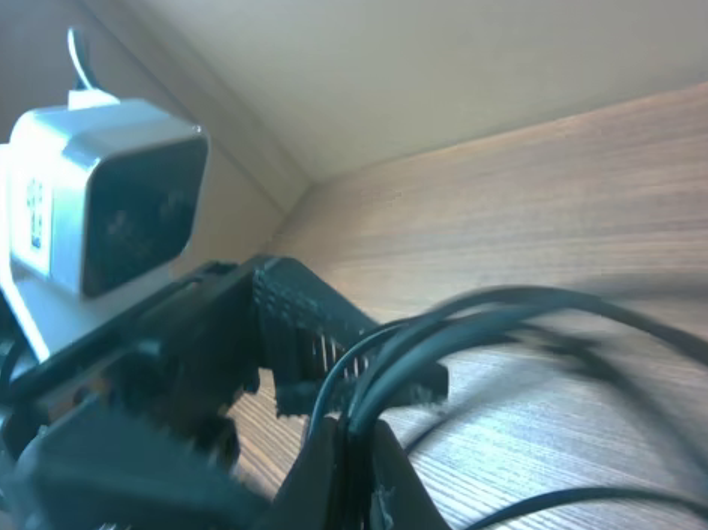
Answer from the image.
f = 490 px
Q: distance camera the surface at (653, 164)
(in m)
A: 0.525 m
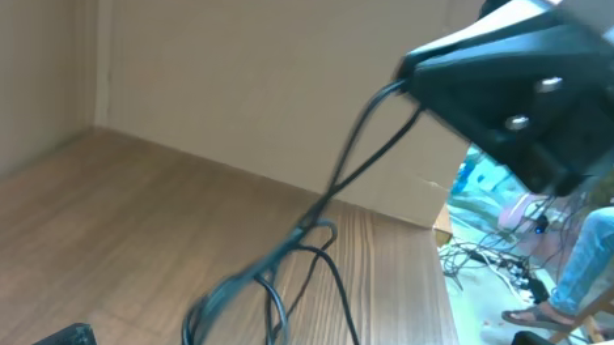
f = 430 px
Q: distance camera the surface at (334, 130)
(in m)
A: 0.890 m
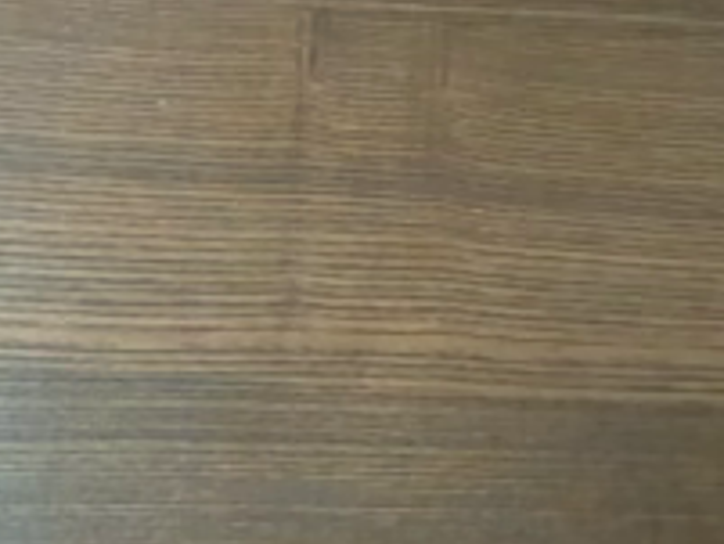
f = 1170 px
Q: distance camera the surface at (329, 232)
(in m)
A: 0.315 m
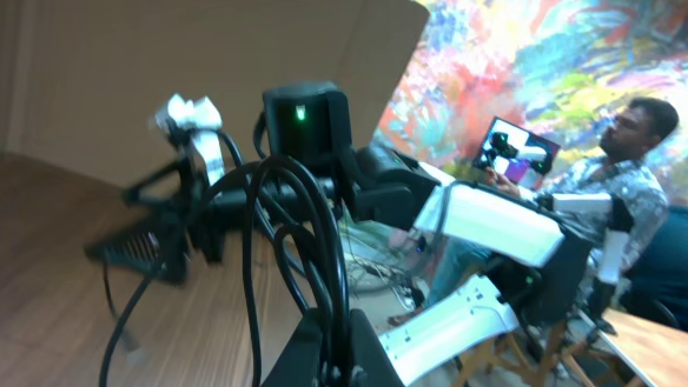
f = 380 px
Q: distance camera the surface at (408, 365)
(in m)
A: 0.471 m
